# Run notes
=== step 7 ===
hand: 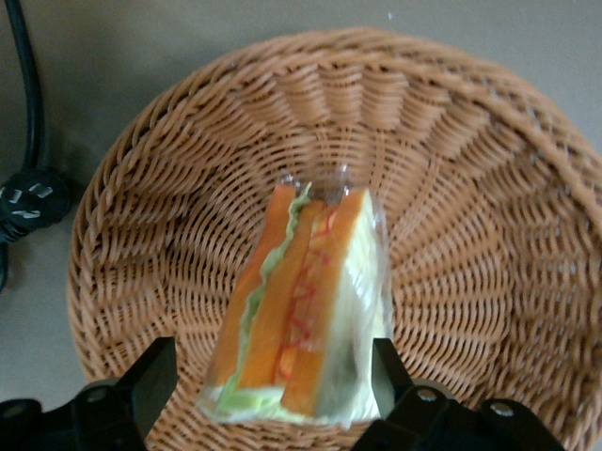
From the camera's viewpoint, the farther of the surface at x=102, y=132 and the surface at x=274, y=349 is the surface at x=102, y=132.
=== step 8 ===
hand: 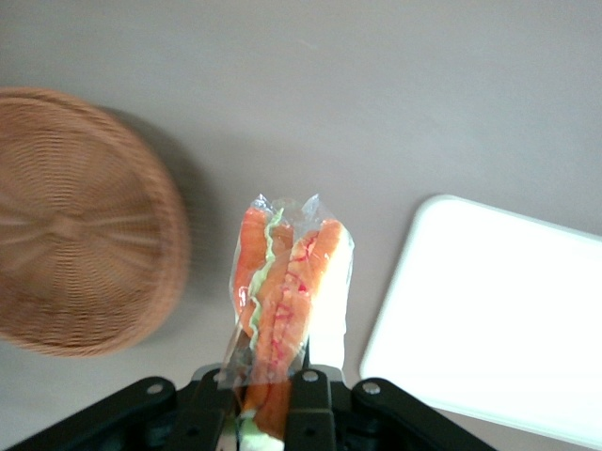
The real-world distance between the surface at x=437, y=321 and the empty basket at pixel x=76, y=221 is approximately 444 mm.
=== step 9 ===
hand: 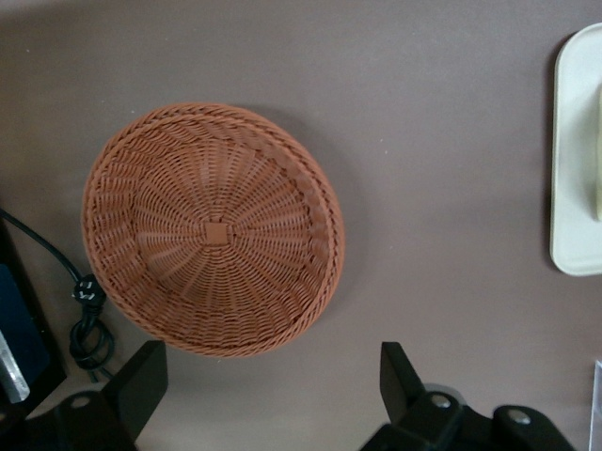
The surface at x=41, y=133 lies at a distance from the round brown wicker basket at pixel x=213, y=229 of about 235 mm.
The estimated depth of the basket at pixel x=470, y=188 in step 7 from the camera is 204 mm.
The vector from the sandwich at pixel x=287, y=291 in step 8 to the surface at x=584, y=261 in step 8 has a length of 441 mm.
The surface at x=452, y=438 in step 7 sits 99 mm from the camera.
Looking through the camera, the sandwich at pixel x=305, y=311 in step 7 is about 131 mm away.
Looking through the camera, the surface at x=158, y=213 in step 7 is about 214 mm away.
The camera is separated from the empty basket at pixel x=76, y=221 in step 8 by 416 mm.
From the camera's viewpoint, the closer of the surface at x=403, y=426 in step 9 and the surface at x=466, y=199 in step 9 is the surface at x=403, y=426 in step 9.
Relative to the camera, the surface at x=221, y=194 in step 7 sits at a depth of 221 mm.
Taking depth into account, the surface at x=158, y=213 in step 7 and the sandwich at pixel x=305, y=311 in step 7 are 126 mm apart.
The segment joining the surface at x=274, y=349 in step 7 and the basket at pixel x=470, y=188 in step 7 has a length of 147 mm.
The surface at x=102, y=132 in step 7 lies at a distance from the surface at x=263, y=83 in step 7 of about 127 mm.
